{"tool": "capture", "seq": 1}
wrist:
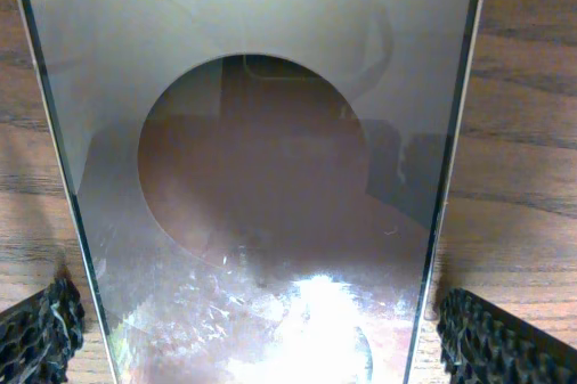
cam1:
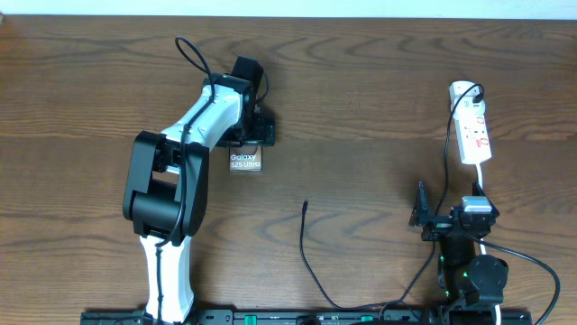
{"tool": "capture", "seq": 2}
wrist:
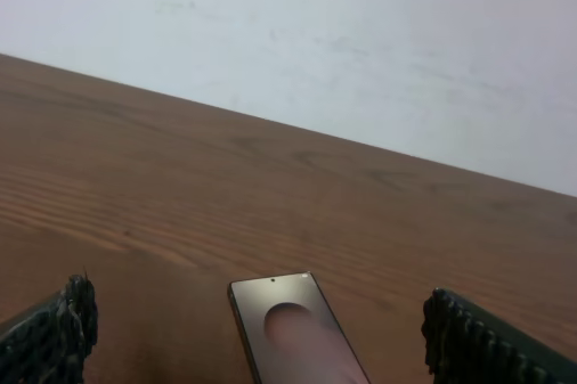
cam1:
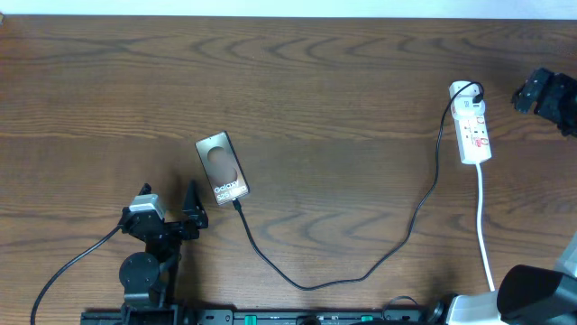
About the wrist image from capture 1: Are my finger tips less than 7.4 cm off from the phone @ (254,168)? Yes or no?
yes
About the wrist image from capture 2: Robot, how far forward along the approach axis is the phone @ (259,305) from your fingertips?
14.6 cm
